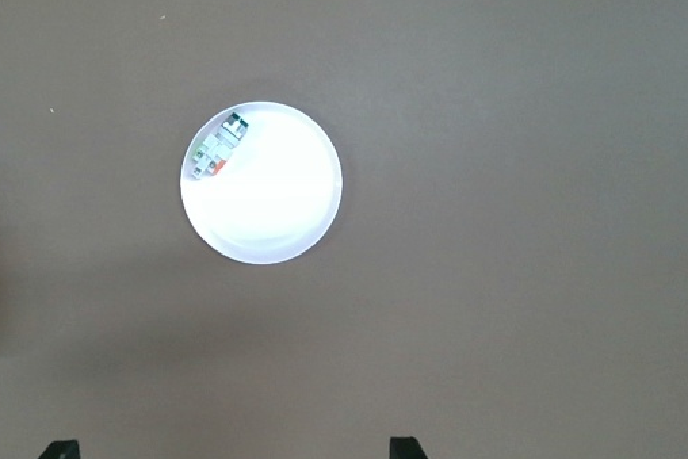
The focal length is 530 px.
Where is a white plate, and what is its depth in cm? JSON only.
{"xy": [262, 211], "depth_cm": 61.8}
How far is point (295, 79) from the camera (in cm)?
59.5
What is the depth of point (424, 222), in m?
0.617
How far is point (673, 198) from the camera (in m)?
0.603
